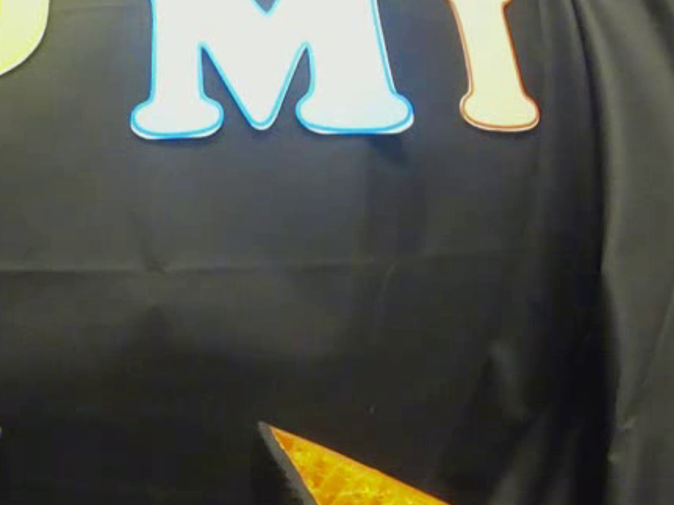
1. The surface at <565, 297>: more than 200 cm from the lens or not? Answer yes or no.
No.
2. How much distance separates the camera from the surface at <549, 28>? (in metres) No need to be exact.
0.78 m.
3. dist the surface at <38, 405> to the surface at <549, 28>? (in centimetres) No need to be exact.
107 cm.
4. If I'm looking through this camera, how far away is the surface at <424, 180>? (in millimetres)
691 mm.
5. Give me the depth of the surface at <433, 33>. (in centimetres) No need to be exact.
69 cm.
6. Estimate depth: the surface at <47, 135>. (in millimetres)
542 mm.
